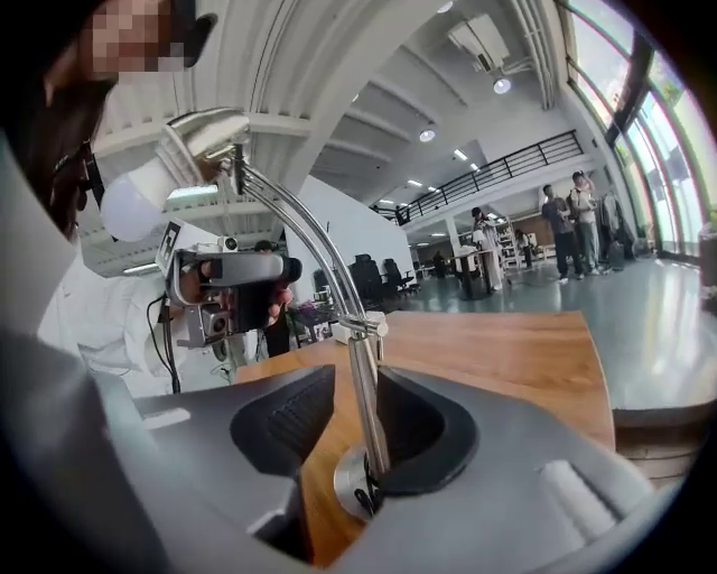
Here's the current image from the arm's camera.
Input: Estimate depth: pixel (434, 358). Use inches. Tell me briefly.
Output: The estimated depth of pixel (434, 358) from the camera is 18.3 inches.
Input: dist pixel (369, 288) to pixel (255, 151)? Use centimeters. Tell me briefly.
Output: The estimated distance from pixel (255, 151) to pixel (369, 288) is 279.4 centimeters.
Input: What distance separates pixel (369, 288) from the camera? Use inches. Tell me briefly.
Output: In this image, the depth of pixel (369, 288) is roughly 124.6 inches.
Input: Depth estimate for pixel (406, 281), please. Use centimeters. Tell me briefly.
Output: Pixel (406, 281) sits 463.9 centimeters from the camera.
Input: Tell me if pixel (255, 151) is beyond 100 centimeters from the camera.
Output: Yes.
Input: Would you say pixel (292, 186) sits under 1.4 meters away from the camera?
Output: No.
